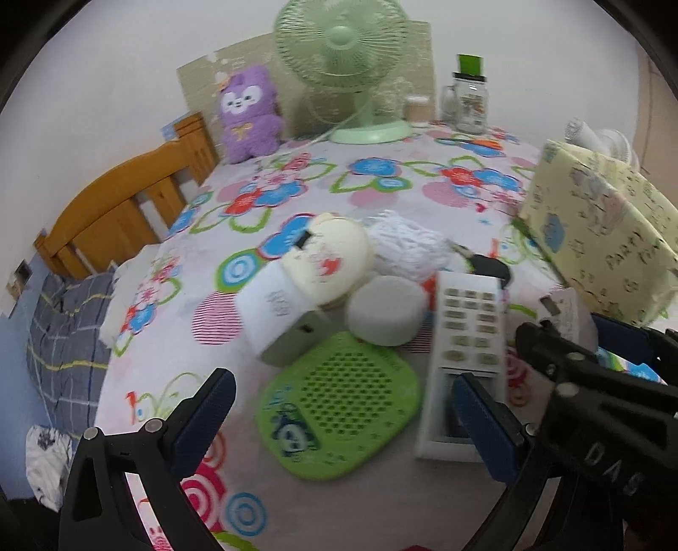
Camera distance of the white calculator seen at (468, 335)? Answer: 13.2 centimeters
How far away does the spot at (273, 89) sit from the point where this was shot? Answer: 40.7 centimeters
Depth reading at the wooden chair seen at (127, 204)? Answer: 53.5 centimeters
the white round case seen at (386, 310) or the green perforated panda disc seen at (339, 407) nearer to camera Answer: The green perforated panda disc
